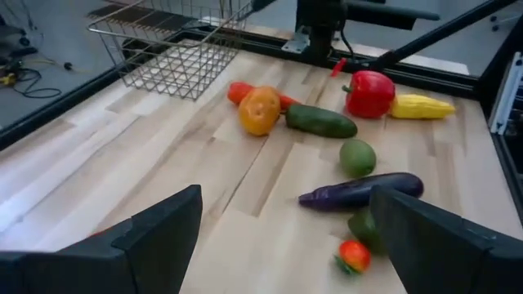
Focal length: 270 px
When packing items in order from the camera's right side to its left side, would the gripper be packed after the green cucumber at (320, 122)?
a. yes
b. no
a

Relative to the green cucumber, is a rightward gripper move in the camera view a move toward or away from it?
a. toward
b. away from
a

